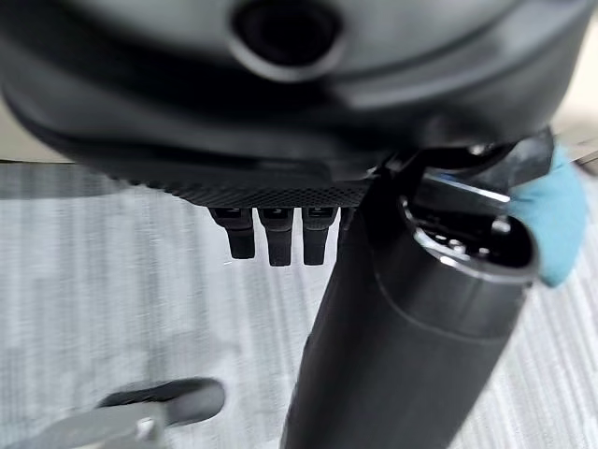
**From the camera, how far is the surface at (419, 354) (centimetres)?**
6.4cm

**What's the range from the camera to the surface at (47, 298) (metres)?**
0.515m

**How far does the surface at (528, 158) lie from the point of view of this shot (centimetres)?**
6.4cm

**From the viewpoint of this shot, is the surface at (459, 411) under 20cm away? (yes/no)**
yes

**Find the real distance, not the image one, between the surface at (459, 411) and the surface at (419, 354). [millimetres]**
21mm

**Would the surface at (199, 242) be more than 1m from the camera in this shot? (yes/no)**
no

